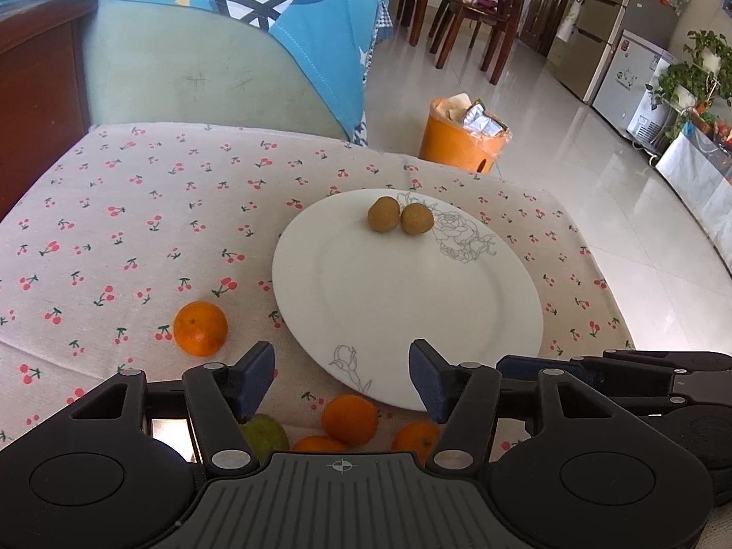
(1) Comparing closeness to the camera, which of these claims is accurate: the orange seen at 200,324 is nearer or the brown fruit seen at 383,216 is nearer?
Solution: the orange is nearer
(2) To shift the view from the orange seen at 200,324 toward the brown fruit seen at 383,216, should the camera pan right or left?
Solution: right
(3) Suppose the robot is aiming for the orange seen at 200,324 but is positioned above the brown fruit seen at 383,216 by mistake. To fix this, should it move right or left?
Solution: left
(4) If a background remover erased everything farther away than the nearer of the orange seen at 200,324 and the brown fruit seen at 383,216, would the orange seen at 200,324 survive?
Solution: yes
